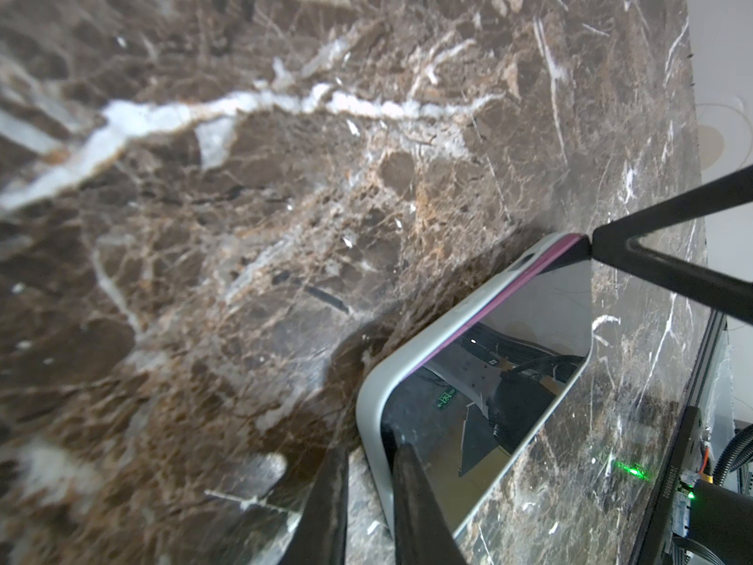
If the arm jogs its gripper a bit to the left in the camera image, does that move it toward or away from the pink-edged phone located at (498, 372)? -> away from
If only the right half of the picture were blacked out, would the pink-edged phone located at (498, 372) be mostly blacked out too? -> yes
